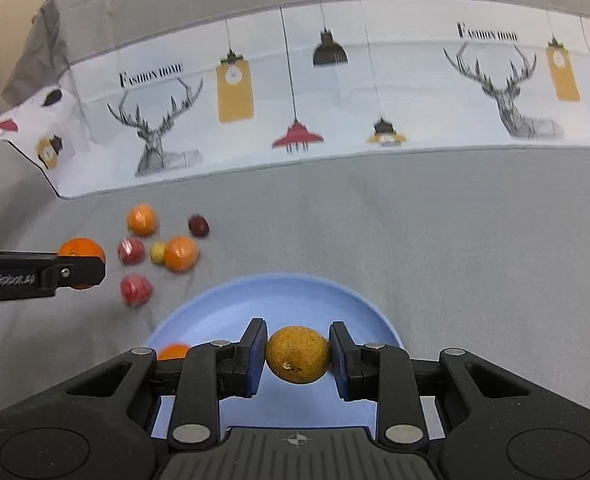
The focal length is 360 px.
Depth of the point at (463, 139) from the viewer (inches)?
About 19.5 inches.
What's the front-to-back distance from the point at (393, 411) to the point at (199, 184), relative to the camera (inches)?
About 17.4 inches.
Quick one: depth of the point at (408, 91) (inches)?
About 21.2 inches.
nearer the camera? the point at (344, 280) or the point at (162, 210)
The point at (344, 280).
Taking depth into account, what's the distance between the point at (162, 210) and the point at (408, 91) (inches)?
About 16.8 inches.
I'd like the distance from the camera to the point at (382, 92). Give it in inches.
About 21.5 inches.
From the point at (199, 184), how far is the point at (344, 280) (inches)?
About 11.2 inches.
